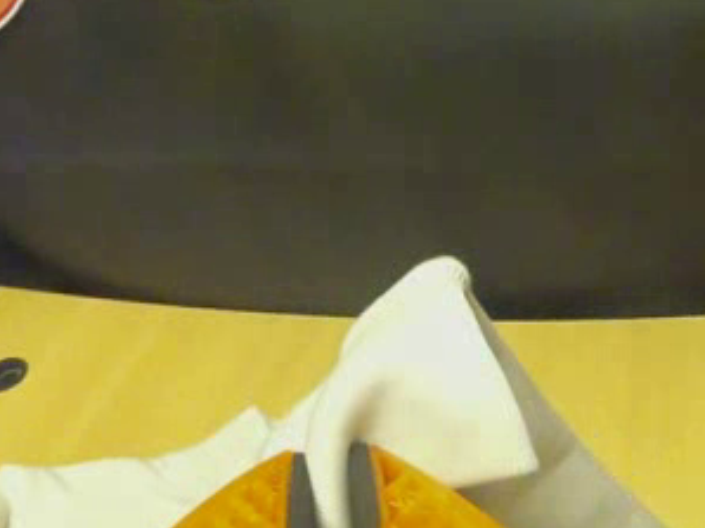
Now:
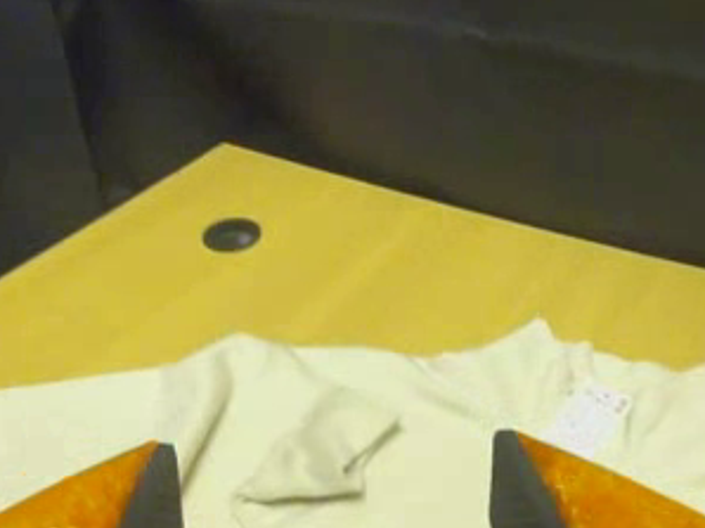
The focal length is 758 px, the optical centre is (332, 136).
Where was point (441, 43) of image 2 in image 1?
[117, 170]
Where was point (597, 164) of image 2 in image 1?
[285, 248]
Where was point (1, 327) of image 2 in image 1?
out of view
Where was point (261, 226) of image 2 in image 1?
[27, 360]
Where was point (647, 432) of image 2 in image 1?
hidden
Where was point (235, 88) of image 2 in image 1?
out of view
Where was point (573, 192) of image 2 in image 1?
[277, 275]
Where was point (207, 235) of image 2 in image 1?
out of view
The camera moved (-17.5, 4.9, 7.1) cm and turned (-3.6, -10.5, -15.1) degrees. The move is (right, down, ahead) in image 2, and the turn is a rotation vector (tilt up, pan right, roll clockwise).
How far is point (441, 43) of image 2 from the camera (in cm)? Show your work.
Match in image 1: (117, 170)
Lens distortion: too large to triangulate
Estimated depth: about 68.7 cm
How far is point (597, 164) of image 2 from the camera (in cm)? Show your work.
Match in image 1: (285, 248)
Lens distortion: too large to triangulate
Estimated depth: about 64.4 cm
